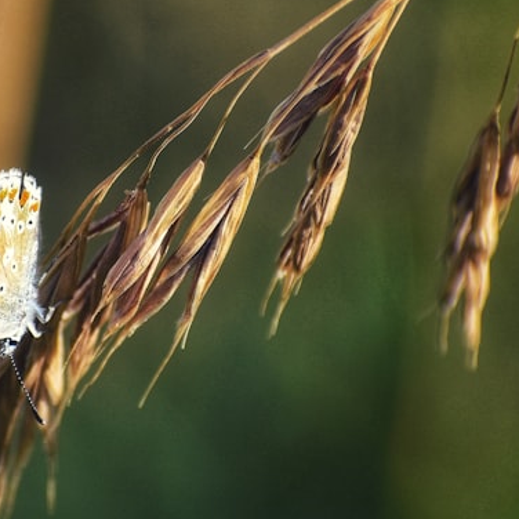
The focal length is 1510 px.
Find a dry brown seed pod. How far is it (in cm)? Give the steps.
Position in the image: (320, 195)
Opposite edges: (271, 333), (376, 54)
Apparent size = sqrt((376 - 271)^2 + (333 - 54)^2) = 298 px
Actual size: about 2.2 cm
Distance = focal length * actual size / apparent size = 1510 * 2.2 / 298 = 11.1 cm
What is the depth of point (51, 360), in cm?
12.0
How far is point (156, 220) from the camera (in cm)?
11.7
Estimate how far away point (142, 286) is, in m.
0.115
